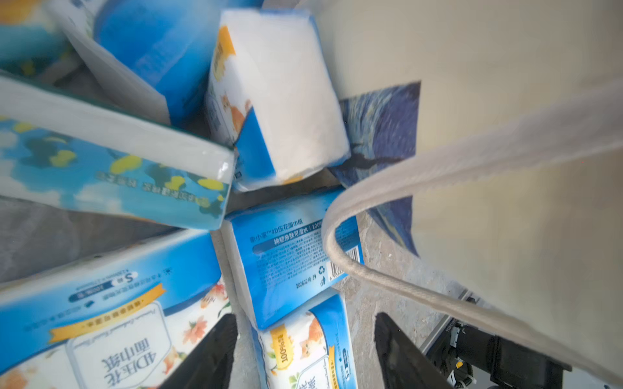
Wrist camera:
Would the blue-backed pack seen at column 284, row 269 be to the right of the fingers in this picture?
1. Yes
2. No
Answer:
2
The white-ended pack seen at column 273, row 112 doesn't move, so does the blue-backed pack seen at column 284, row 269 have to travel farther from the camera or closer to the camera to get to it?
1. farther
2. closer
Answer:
2
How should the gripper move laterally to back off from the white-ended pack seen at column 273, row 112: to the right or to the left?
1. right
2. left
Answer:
1
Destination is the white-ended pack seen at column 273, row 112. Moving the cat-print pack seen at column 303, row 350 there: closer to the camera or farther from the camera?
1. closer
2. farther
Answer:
1
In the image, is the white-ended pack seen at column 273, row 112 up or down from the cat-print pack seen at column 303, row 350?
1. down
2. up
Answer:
2
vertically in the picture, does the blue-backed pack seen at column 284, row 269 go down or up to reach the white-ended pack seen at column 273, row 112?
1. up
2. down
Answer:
1
